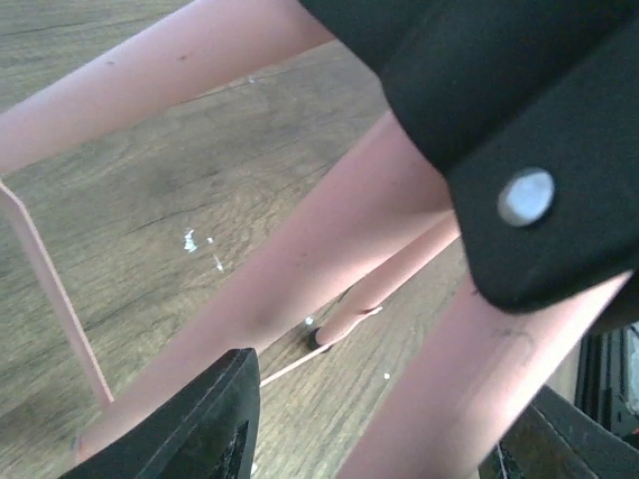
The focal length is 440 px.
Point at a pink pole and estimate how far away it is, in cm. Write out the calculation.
Pixel: (485, 361)
Opposite edges: (430, 335), (523, 409)
Apparent span = √((523 − 430)² + (409 − 335)²) = 119 px
Physical span ≈ 1.3 cm
Depth = focal length × physical span ÷ apparent span = 440 × 1.3 ÷ 119 = 4.8 cm
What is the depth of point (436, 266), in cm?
50.7
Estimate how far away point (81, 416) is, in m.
0.236
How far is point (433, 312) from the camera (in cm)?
46.1
